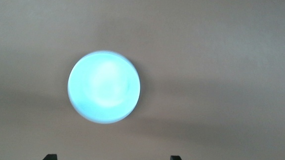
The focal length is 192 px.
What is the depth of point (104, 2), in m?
0.326
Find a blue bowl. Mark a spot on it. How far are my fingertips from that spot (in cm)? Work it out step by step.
Where the fingertips would meet: at (115, 159), depth ≈ 16.4 cm
Blue bowl: at (104, 87), depth ≈ 34.4 cm
Forward = object depth - fingertip depth = 34.4 - 16.4 = 18.0 cm
Right of the fingertips ≈ -3.3 cm
Down from the fingertips ≈ -6.5 cm
Straight-line distance = sqrt(forward^2 + right^2 + down^2) = sqrt(18.0^2 + (-3.3)^2 + (-6.5)^2) = 19.4 cm
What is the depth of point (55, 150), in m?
0.387
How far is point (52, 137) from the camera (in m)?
0.381
